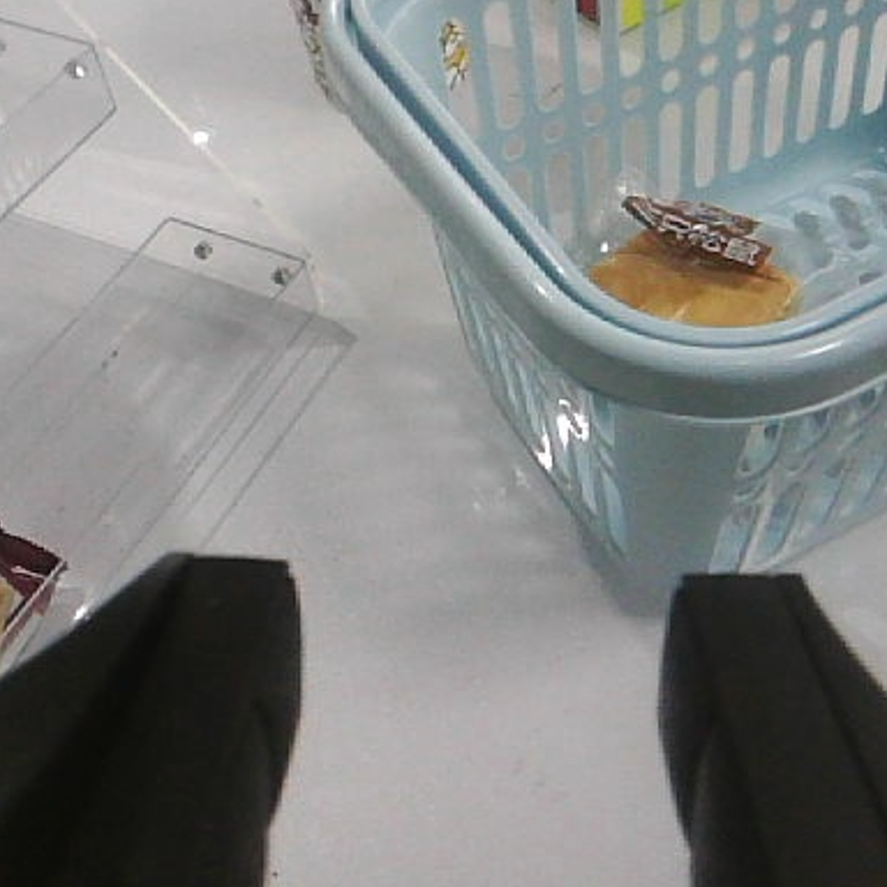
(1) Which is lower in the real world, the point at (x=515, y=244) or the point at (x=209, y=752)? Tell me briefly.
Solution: The one that's lower is the point at (x=515, y=244).
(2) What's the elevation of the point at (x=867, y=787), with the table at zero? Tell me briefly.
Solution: The point at (x=867, y=787) is 0.298 m above the table.
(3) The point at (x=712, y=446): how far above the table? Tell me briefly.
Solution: The point at (x=712, y=446) is 0.133 m above the table.
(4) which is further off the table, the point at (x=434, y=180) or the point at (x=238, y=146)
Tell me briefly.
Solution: Of the point at (x=434, y=180) and the point at (x=238, y=146), the point at (x=434, y=180) is higher.
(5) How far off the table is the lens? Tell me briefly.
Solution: The camera is 0.384 m above the table.
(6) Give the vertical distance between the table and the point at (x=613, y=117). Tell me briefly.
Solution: Relative to the table, the height of the point at (x=613, y=117) is 0.087 m.
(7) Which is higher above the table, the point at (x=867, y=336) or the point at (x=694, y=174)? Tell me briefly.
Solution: Of the point at (x=867, y=336) and the point at (x=694, y=174), the point at (x=867, y=336) is higher.
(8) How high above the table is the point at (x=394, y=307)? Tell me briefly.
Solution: Measured up from the table, the point at (x=394, y=307) is at 0.000 m.
